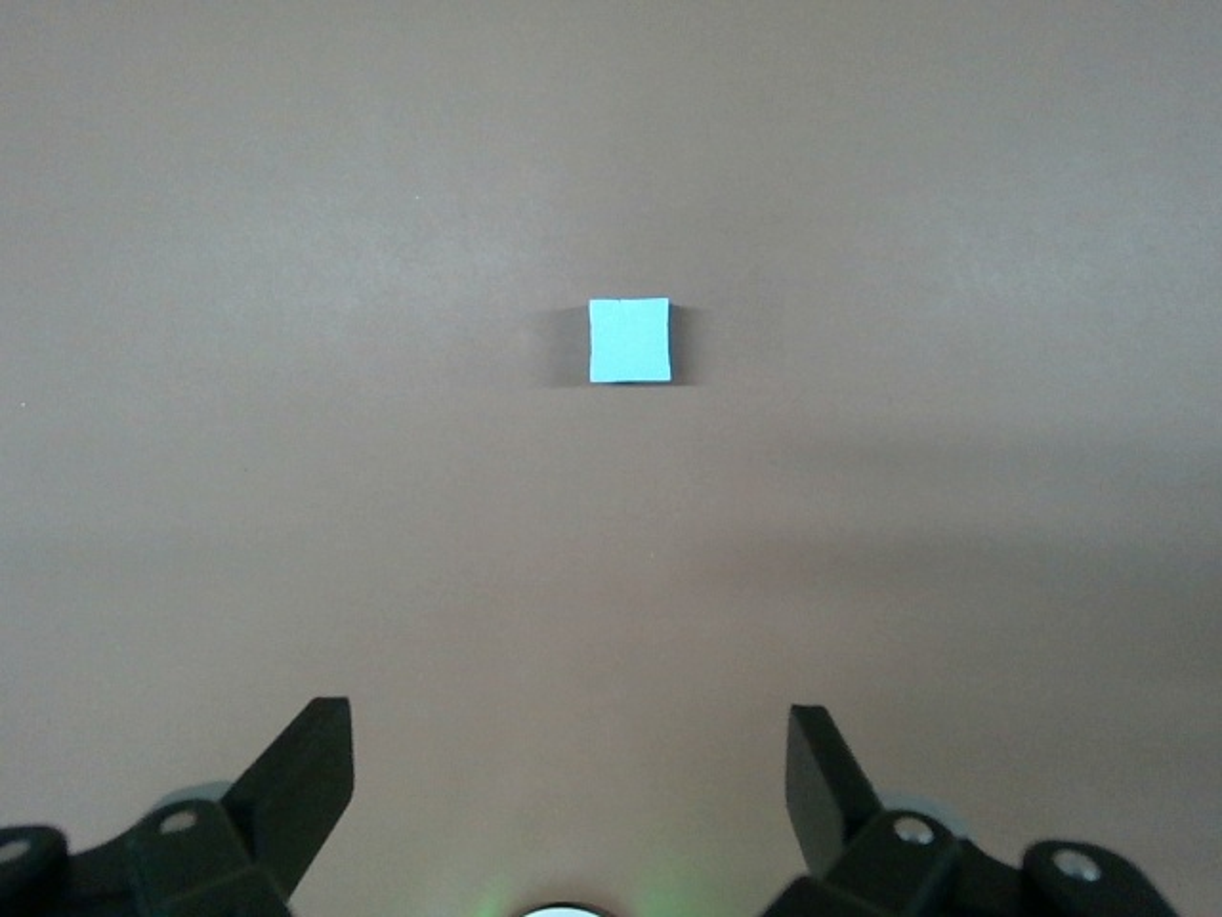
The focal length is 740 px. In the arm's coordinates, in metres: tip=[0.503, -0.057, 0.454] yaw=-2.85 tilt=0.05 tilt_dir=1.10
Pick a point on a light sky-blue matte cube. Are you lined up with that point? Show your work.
Light sky-blue matte cube: at (631, 329)
Spot straight below the gripper: (625, 471)
Gap right in the picture ≈ 0.008 m
Gap up in the picture ≈ 0.114 m
Picture right, in the arm's axes = (cos(yaw), sin(yaw)) = (cos(-2.85), sin(-2.85)) = (-0.958, -0.287)
Picture up, in the arm's axes = (-sin(yaw), cos(yaw)) = (0.287, -0.958)
Move = gap right × picture right + gap up × picture up = 0.008 × (-0.958, -0.287) + 0.114 × (0.287, -0.958) = (0.025, -0.112) m
Target = tip + move = (0.503, -0.057) + (0.025, -0.112) = (0.528, -0.169) m
Distance to move = √(0.025² + (-0.112)²) = 0.115 m
Lined up (within 0.02 m)? 0.115 ≥ 0.02, so no
